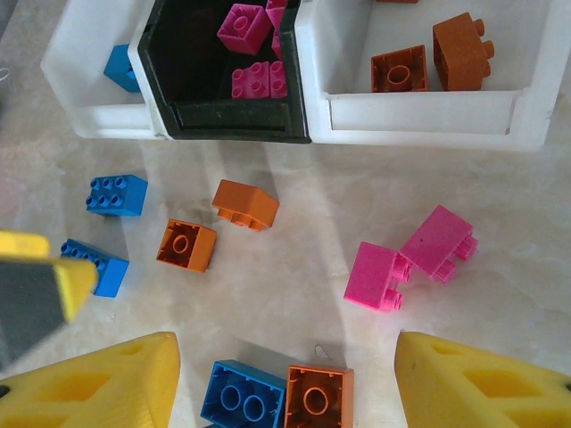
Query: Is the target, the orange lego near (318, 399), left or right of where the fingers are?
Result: right
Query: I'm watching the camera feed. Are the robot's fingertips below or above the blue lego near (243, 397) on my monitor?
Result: above
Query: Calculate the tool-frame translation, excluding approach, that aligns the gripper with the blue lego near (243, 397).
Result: left by 1.0 inches and down by 4.1 inches
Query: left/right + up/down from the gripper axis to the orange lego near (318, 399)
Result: right by 0.7 inches and down by 3.7 inches
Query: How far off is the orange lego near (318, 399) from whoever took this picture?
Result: around 7.3 inches
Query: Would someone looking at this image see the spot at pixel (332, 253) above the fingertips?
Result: yes
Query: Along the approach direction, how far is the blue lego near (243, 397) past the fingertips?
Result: around 2.6 inches
